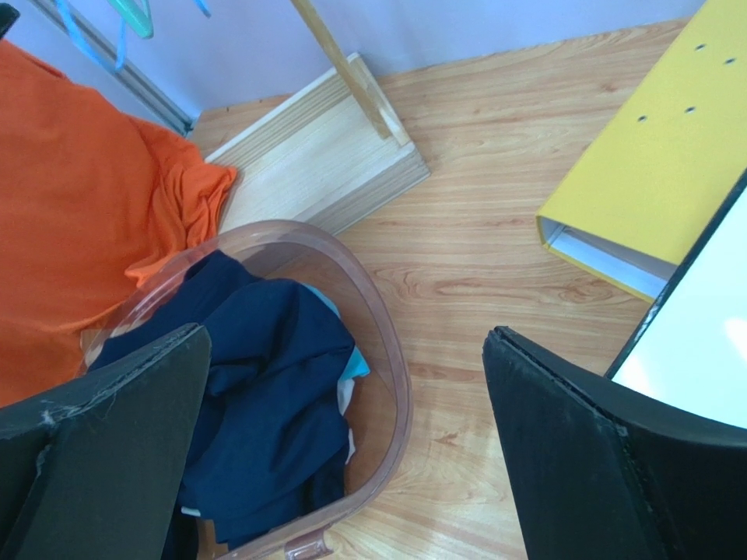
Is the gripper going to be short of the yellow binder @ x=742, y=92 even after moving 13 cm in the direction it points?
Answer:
yes
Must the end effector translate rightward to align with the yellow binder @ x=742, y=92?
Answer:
yes
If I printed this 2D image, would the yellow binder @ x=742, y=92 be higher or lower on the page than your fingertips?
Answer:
higher
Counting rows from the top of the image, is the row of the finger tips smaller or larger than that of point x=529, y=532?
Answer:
smaller
